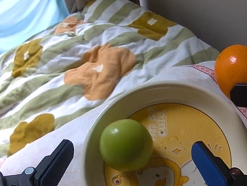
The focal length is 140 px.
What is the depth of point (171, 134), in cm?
16.5
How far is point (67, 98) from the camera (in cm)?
43.4
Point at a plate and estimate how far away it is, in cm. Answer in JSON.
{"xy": [179, 89], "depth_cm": 17.4}
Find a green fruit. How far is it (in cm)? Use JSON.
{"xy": [126, 145], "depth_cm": 11.6}
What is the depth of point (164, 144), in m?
0.16
